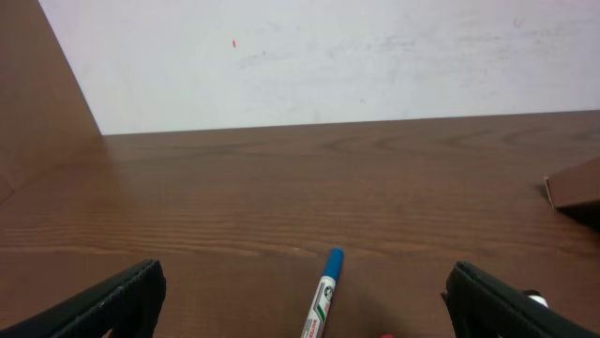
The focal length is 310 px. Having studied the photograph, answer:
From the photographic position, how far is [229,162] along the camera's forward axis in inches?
20.57

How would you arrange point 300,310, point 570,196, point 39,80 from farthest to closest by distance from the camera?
point 39,80, point 570,196, point 300,310

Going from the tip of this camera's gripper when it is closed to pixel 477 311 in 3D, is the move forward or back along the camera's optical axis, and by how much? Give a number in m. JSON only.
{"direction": "back", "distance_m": 0.017}

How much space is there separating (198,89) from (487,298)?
2.069ft

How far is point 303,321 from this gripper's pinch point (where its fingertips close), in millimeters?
193

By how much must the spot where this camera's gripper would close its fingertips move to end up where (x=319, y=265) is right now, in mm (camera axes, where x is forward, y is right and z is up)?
(217, 18, -64)

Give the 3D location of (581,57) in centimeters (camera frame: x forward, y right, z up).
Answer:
(49.5, 45.7, 18.3)

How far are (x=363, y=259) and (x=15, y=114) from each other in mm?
631

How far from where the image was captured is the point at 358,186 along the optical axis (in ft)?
1.393

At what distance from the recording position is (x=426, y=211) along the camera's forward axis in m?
0.366

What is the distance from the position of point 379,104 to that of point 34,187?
63.4 centimetres

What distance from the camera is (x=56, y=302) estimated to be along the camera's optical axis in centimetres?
30.4

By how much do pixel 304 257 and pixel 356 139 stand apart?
285 millimetres

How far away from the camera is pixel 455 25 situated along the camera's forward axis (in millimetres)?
491

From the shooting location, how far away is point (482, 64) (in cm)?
51.8

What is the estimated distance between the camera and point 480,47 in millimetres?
504

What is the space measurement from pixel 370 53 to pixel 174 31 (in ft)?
1.186

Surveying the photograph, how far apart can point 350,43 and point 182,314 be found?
473 mm

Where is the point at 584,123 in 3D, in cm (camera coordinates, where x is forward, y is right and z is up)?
(51.2, 47.8, 7.8)

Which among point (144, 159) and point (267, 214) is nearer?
point (267, 214)

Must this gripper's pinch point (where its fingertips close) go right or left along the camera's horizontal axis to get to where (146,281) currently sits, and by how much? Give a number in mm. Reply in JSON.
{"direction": "left", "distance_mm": 45}

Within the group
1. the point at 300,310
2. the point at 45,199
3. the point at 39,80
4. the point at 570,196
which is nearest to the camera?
the point at 300,310

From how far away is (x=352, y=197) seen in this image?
0.405m

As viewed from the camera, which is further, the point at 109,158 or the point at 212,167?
the point at 109,158

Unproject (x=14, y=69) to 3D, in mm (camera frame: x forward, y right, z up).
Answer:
(526, -503, 175)

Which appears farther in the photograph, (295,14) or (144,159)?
(144,159)

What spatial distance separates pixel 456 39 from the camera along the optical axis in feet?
1.651
